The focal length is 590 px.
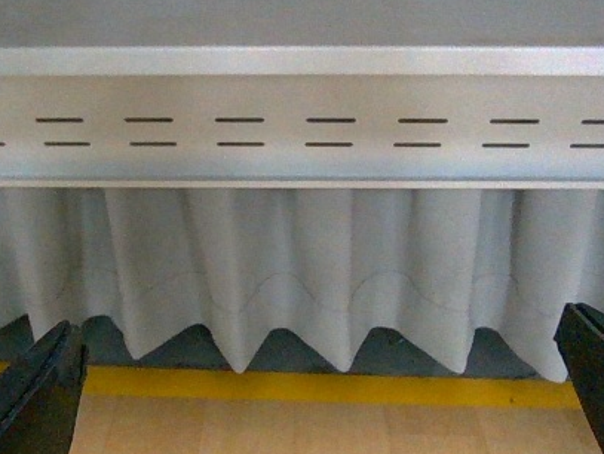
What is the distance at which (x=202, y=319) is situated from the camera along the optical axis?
0.82 meters

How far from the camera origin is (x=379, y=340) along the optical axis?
2.821 feet

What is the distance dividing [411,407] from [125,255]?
414mm

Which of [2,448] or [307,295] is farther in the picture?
[307,295]

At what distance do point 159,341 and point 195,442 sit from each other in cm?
14.8

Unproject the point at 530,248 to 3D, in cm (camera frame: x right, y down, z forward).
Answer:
(28.2, 2.6, 76.4)

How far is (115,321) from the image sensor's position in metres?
0.81

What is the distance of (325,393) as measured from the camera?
0.79 meters

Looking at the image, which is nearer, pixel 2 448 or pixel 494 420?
pixel 2 448

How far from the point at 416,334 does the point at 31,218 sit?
20.42 inches

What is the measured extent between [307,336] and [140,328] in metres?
0.23

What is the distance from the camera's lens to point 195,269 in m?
0.80

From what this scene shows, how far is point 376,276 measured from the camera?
80.3 cm

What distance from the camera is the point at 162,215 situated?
0.74 metres

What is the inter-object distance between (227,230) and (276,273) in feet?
0.38

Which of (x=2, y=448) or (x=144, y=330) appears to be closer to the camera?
(x=2, y=448)

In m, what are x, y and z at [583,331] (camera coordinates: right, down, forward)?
(0.045, 0.016, 0.099)

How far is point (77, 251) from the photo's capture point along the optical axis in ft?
2.55

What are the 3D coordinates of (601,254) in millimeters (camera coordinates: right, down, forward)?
(372, 33, 772)

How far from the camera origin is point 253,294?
77.3cm

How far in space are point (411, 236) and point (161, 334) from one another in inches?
14.35
